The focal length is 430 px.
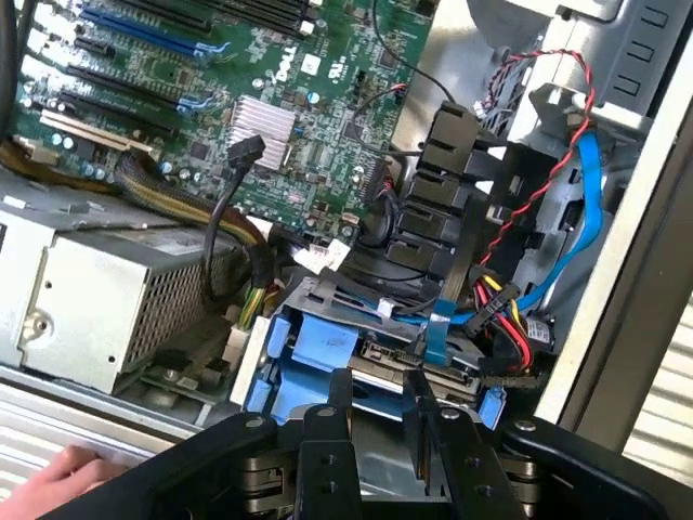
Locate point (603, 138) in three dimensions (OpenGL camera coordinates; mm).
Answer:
(129, 63, -211)

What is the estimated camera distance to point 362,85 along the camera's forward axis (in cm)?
31.8

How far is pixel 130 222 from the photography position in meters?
0.249

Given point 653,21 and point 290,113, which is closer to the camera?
point 653,21

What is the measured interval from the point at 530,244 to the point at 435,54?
7.01 inches

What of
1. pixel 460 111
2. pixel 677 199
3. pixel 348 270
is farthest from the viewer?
pixel 348 270

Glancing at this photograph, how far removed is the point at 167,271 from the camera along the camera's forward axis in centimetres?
20.7

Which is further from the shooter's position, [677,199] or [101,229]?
[101,229]

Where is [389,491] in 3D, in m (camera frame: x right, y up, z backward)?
(0.020, -0.107, -0.200)

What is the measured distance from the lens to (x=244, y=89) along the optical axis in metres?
0.322

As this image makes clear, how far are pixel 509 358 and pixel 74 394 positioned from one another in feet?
0.651

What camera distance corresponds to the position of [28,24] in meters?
0.320

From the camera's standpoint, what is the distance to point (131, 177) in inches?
9.71

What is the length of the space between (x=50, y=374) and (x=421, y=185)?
0.213 m

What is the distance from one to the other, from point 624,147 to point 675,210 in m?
0.047

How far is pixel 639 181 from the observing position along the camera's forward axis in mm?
175

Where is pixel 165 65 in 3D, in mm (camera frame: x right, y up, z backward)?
(-138, 151, -321)

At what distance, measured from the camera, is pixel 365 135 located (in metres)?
0.324

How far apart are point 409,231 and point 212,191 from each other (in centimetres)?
16.4

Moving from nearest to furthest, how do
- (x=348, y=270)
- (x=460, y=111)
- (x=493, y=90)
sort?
1. (x=460, y=111)
2. (x=348, y=270)
3. (x=493, y=90)

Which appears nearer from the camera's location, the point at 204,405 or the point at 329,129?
the point at 204,405

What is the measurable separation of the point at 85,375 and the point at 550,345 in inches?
8.73

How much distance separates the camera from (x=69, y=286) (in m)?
0.188
